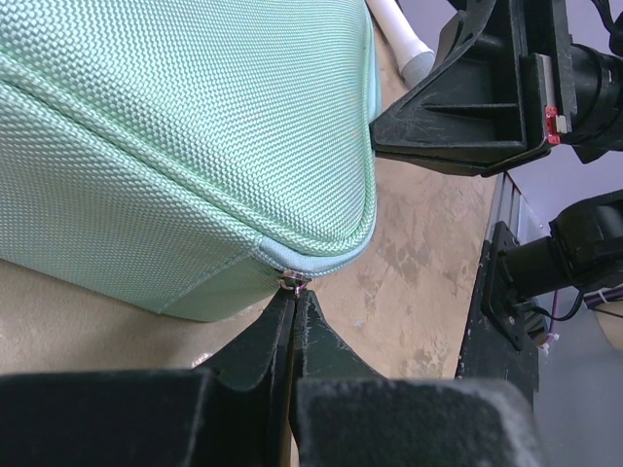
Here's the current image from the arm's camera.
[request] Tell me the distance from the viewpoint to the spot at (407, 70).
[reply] Estimated at 503 mm.
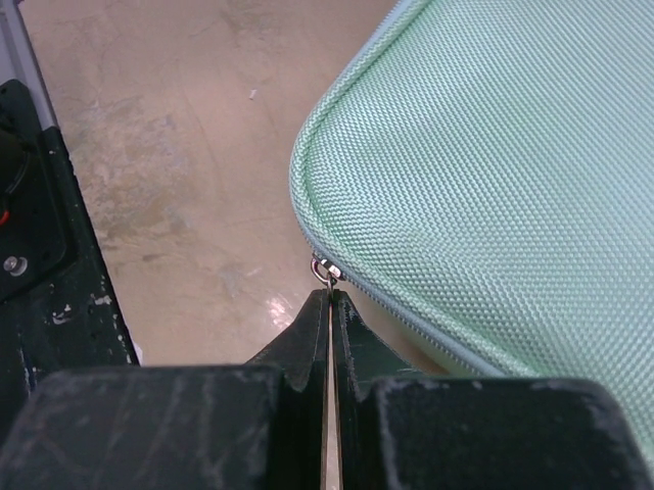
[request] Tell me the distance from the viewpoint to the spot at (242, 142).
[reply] Estimated at 268 mm.
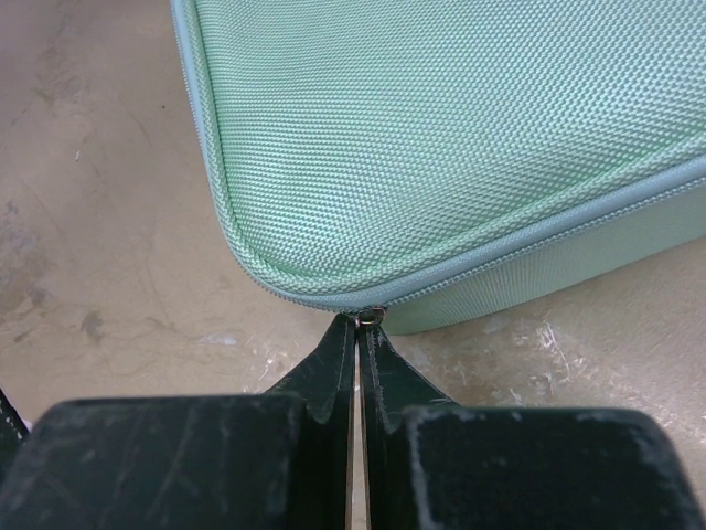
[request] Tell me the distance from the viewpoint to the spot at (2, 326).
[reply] Estimated at 286 mm.
